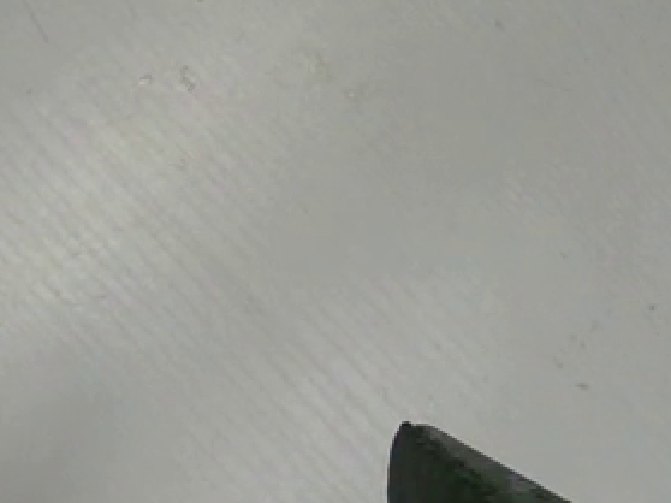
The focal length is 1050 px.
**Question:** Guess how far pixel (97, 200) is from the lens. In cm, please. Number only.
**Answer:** 29.9

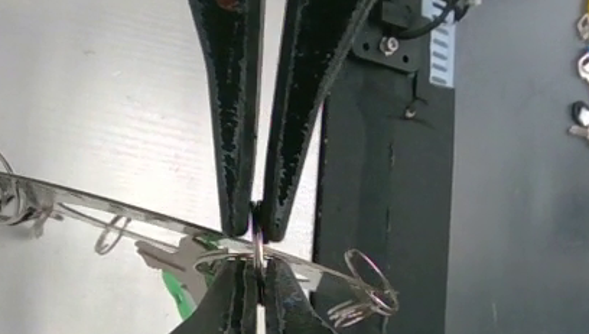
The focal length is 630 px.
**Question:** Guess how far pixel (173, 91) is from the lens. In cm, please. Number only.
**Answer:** 39.5

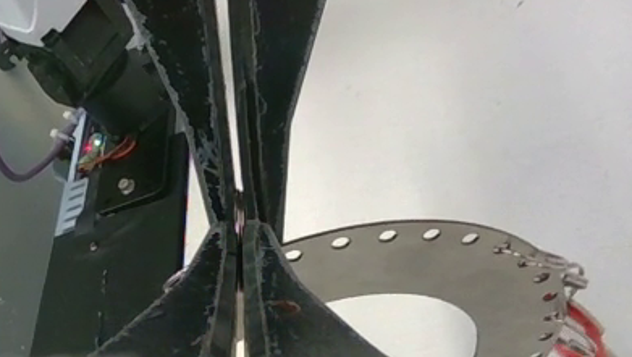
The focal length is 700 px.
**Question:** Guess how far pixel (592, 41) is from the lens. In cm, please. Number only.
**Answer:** 46.3

